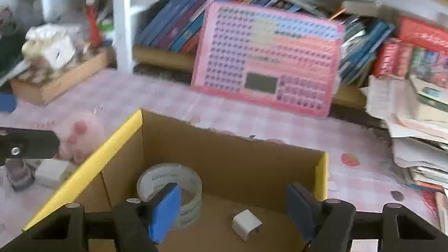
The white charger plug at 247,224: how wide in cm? around 3.2 centimetres
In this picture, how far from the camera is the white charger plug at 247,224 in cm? around 31.9 centimetres
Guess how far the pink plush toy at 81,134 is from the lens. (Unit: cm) around 38.1 centimetres
